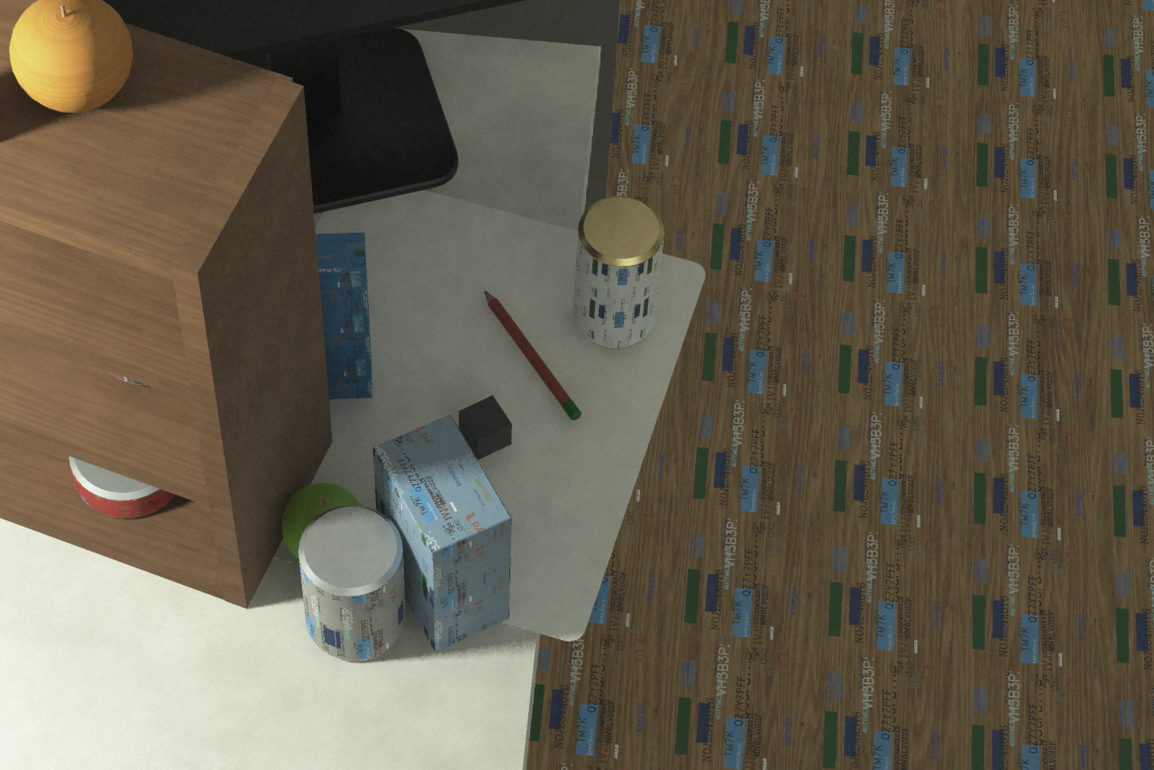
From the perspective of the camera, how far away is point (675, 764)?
3.010m

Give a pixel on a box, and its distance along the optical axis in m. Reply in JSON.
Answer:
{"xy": [445, 531], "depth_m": 1.901}

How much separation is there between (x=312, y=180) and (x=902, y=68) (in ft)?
4.862

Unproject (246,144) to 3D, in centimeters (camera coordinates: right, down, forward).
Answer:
(-20.8, -15.1, 171.9)

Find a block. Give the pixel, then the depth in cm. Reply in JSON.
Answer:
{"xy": [485, 427], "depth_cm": 209.1}

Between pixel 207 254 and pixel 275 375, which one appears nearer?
pixel 207 254

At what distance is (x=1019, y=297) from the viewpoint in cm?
336.3

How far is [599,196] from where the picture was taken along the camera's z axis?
2753mm

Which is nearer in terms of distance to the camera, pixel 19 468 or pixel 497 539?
pixel 497 539

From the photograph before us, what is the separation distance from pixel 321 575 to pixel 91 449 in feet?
0.605

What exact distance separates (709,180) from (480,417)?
1.398 metres

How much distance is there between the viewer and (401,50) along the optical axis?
2313mm

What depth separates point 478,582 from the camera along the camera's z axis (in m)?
1.963

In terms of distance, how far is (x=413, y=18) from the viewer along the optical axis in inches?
86.16

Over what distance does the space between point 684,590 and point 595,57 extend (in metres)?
0.956

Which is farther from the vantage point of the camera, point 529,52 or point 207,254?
point 529,52

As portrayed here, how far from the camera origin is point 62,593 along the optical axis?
6.682ft

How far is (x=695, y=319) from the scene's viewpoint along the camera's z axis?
3329 mm

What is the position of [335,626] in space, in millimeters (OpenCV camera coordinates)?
(-174, 174, 1966)
